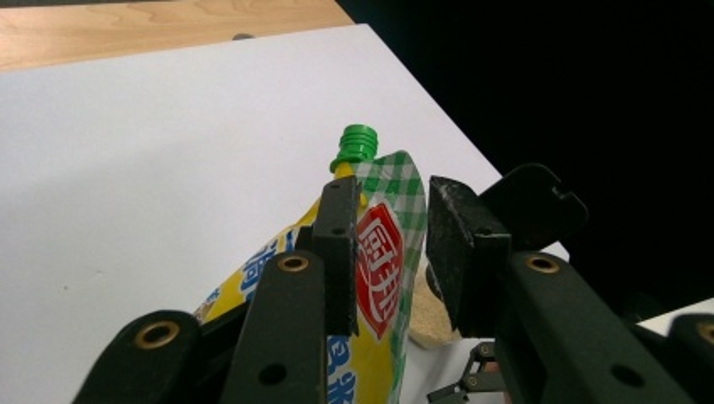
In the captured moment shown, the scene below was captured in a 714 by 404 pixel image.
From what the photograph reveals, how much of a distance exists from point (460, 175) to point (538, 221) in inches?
8.70

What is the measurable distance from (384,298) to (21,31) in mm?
383

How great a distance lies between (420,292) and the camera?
29.1 centimetres

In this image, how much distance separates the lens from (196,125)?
12.75 inches

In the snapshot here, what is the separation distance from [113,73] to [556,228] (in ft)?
1.290

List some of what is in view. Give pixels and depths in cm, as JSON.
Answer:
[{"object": "pouch", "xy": [379, 278], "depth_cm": 10.3}]

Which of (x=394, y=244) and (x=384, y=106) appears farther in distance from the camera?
(x=384, y=106)

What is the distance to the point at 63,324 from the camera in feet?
0.677

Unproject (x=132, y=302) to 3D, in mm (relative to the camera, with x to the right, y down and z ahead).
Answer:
(-143, 63, 230)

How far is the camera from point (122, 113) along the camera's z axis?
0.952ft

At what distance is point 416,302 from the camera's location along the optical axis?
298 millimetres

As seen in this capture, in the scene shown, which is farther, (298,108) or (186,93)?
(298,108)

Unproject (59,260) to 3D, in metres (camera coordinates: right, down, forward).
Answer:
(-0.180, 0.035, 0.220)

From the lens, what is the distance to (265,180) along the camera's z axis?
0.335 metres

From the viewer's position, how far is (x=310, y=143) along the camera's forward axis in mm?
391

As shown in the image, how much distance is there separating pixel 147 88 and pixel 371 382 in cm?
31.3

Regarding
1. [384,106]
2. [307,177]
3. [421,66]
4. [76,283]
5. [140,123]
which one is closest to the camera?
[76,283]

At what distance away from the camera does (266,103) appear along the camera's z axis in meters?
0.386
